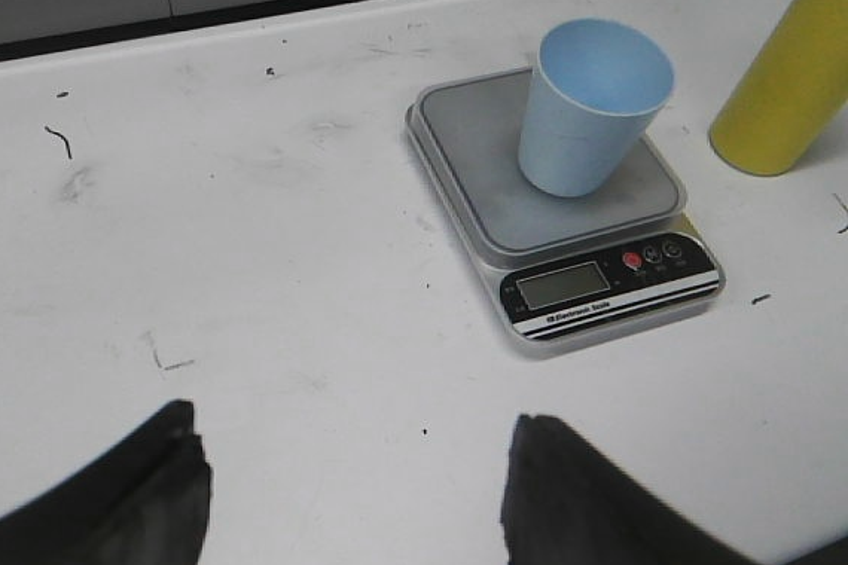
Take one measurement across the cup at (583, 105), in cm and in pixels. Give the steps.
Physical size: about 7.0 cm
Opposite edges: (532, 68), (634, 143)
Size in the image = sqrt((634 - 532)^2 + (143 - 68)^2) = 127 px
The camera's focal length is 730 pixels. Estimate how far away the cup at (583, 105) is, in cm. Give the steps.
Depth = focal length * physical size / size in the image = 730 * 7.0 / 127 = 40.2 cm
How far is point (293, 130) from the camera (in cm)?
51.7
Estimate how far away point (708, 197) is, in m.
0.514
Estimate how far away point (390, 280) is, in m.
0.454
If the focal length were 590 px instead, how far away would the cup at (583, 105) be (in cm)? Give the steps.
Depth = focal length * physical size / size in the image = 590 * 7.0 / 127 = 32.5 cm
